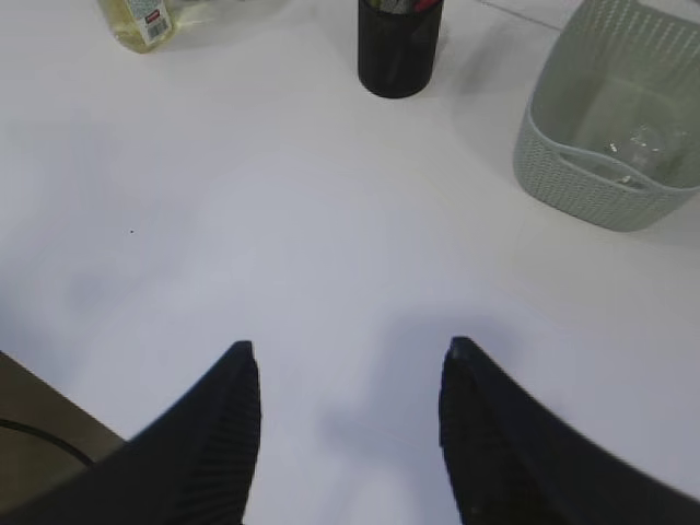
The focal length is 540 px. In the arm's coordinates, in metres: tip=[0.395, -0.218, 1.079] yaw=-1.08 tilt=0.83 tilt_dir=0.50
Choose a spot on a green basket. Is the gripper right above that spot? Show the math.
Green basket: at (580, 186)
Spot straight below the gripper: (346, 435)
Offset right in the image ≈ 0.192 m
Offset up in the image ≈ 0.185 m
Image right, in the arm's axes = (cos(yaw), sin(yaw)) = (cos(-1.08), sin(-1.08)) = (0.471, -0.882)
Image up, in the arm's axes = (-sin(yaw), cos(yaw)) = (0.882, 0.471)
Move = offset right · image right + offset up · image up = 0.192 · (0.471, -0.882) + 0.185 · (0.882, 0.471) = (0.254, -0.082) m
Goal = tip + move = (0.395, -0.218) + (0.254, -0.082) = (0.649, -0.300) m
Distance to move = √(0.254² + (-0.082)²) = 0.267 m
Lined up (within 0.02 m)? 0.267 ≥ 0.02, so no
